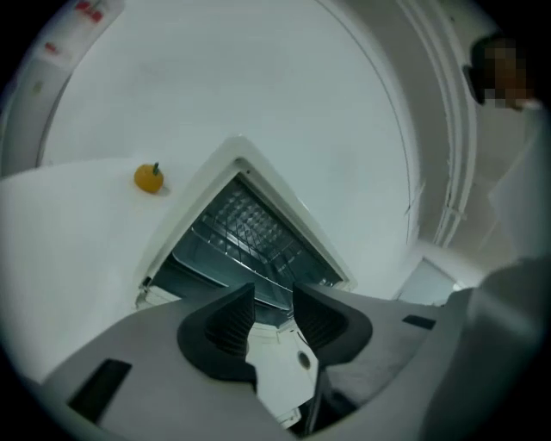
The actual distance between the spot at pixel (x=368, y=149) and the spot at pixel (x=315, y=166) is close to 42.2 cm.
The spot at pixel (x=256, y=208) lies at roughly 39.2 cm from the camera.
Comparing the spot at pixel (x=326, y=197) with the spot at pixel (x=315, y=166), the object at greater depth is the spot at pixel (x=326, y=197).
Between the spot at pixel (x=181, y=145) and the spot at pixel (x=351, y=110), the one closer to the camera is the spot at pixel (x=181, y=145).
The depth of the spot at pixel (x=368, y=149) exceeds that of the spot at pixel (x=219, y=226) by 25.0 cm.
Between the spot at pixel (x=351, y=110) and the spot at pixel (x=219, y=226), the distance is 83.4 cm.
